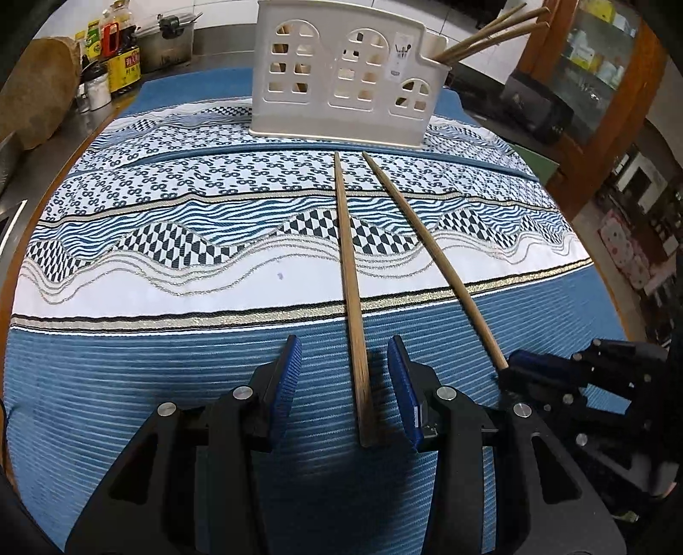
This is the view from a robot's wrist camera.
Subtracting the depth of the point at (429, 87) from that of the point at (549, 158) gives 55.6 centimetres.
The depth of the point at (285, 106) is 20.7 centimetres.
The z-distance from the camera to the point at (526, 299) is 18.6 centimetres.
The segment joining the point at (279, 385) and the point at (285, 433) has a length of 4.1 centimetres.
The camera sees the point at (285, 433) at a depth of 10.5 centimetres.
The camera is separated from the point at (263, 377) by 8.8 centimetres.
